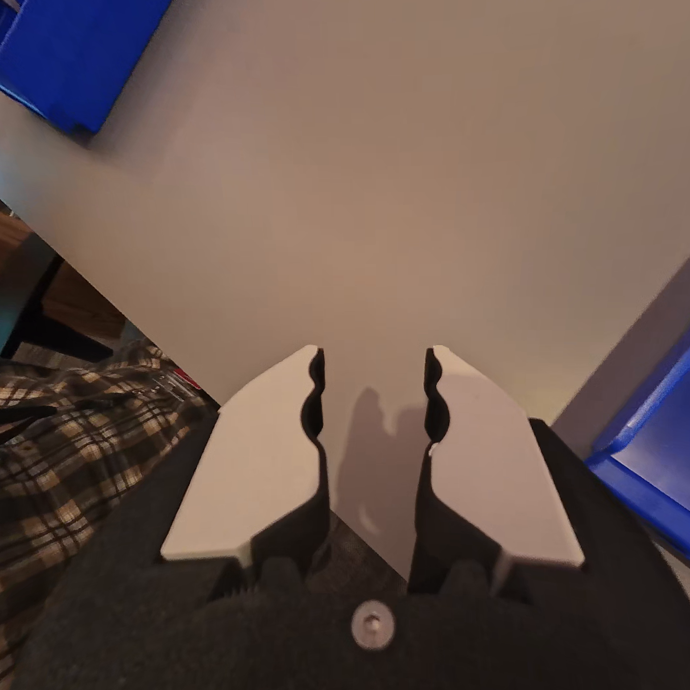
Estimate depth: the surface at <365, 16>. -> 373 mm.
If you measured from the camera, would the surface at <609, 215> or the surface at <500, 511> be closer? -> The surface at <500, 511>.
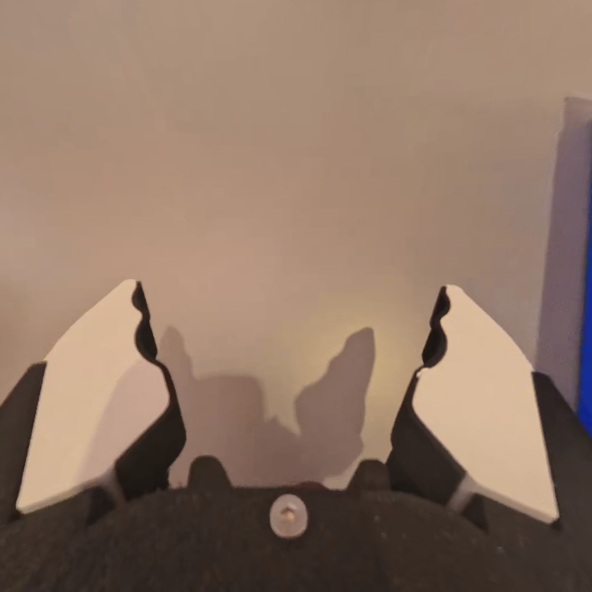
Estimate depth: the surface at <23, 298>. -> 225 mm.
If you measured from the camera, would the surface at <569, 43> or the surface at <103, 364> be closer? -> The surface at <103, 364>.
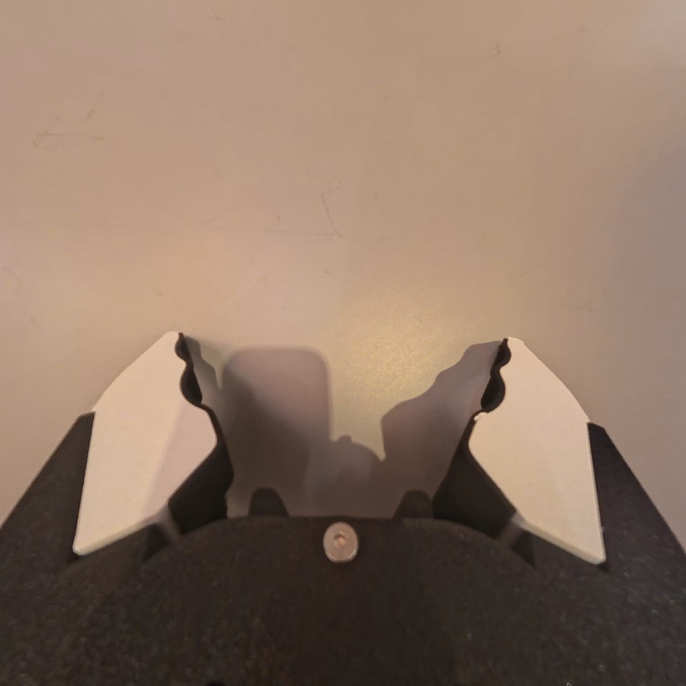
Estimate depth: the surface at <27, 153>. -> 142 mm.
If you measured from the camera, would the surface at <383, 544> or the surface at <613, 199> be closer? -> The surface at <383, 544>.
